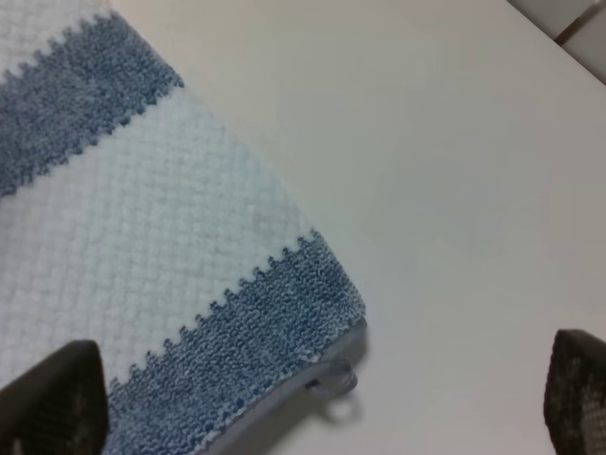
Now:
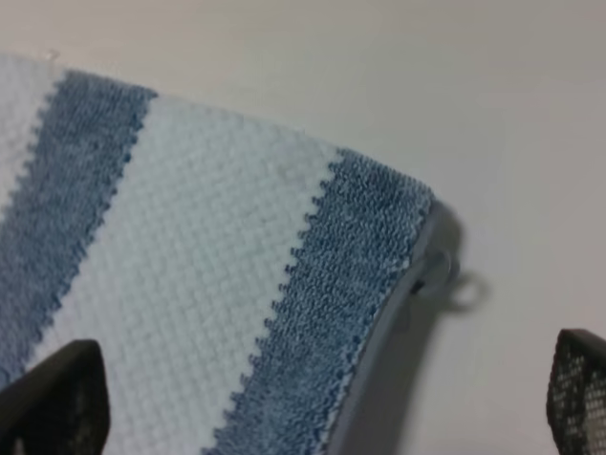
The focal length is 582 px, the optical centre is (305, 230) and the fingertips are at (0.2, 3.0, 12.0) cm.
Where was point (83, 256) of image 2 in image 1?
[28, 182]
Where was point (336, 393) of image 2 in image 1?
[196, 443]
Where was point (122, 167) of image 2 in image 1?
[115, 127]
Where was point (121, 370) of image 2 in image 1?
[1, 309]
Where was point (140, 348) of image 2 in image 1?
[32, 298]
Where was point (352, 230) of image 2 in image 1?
[287, 304]
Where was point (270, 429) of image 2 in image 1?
[117, 444]
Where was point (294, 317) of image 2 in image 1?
[195, 352]
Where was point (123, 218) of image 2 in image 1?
[89, 171]
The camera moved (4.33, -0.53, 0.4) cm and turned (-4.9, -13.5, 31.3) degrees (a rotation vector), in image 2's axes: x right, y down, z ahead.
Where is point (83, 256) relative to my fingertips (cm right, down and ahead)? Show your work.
In image 1: (28, 182)
Lens distortion: small
Corrected for the turn = (28, 182) rotated by (4.9, 13.5, -31.3) degrees = (177, 244)
Shift in x = 177 − 83 = 94 px
Pixels from centre = 177 − 305 = -128 px
Depth = (focal length × move right − pixels from centre × move ahead) ÷ shift = (582 × 4.33 − (-128) × 0.4) ÷ 94 = (2520.06 − (-51.2)) ÷ 94 = 2571.26 ÷ 94 = 27.4 cm
Right of the camera = (x − centre x) × depth ÷ focal length = (83 − 305) × 27.4 ÷ 582 = -10.5 cm
Down from the camera = (y − centre y) × depth ÷ focal length = (256 − 230) × 27.4 ÷ 582 = 1.2 cm
Offset = (right, down, depth) − fingertips = (-10.5, 1.2, 27.4) − (0.2, 3.0, 12.0) = (-10.7, -1.8, 15.4) cm
Between the fingers? no
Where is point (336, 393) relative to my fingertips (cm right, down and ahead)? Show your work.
In image 1: (196, 443)
Lens distortion: small
Corrected for the turn = (196, 443) rotated by (4.9, 13.5, -31.3) degrees = (439, 380)
Shift in x = 439 − 336 = 103 px
Pixels from centre = 439 − 305 = 134 px
Depth = (focal length × move right − pixels from centre × move ahead) ÷ shift = (582 × 4.33 − 134 × 0.4) ÷ 103 = (2520.06 − 53.6) ÷ 103 = 2466.46 ÷ 103 = 23.9 cm
Right of the camera = (x − centre x) × depth ÷ focal length = (336 − 305) × 23.9 ÷ 582 = 1.3 cm
Down from the camera = (y − centre y) × depth ÷ focal length = (393 − 230) × 23.9 ÷ 582 = 6.7 cm
Offset = (right, down, depth) − fingertips = (1.3, 6.7, 23.9) − (0.2, 3.0, 12.0) = (1.1, 3.7, 11.9) cm
Between the fingers? no
